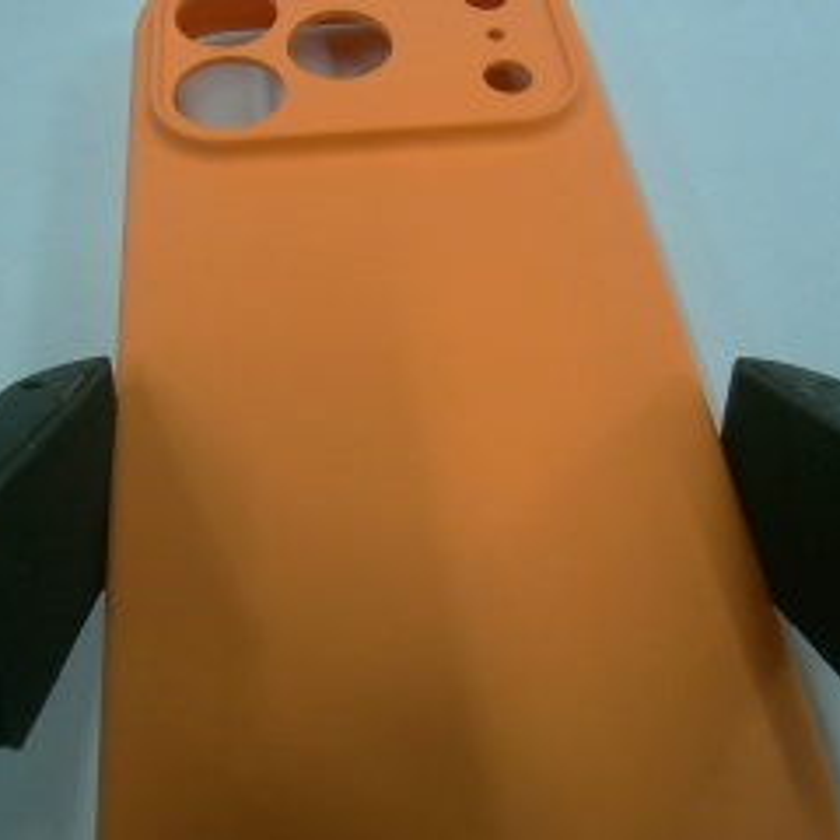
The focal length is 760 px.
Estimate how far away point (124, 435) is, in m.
0.09
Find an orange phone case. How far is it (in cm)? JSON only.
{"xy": [446, 645], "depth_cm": 7.8}
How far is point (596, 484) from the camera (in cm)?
8.5
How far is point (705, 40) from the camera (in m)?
0.14
